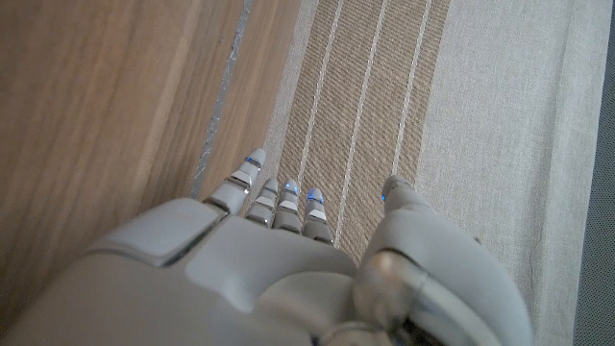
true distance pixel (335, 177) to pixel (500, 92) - 45.4 centimeters.
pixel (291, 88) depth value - 50.3 centimeters.
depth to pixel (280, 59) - 44.1 centimeters.
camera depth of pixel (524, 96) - 52.6 centimeters.
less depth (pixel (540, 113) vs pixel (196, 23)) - Pixel (196, 23).
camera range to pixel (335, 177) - 48.8 centimeters.
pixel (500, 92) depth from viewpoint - 52.4 centimeters.
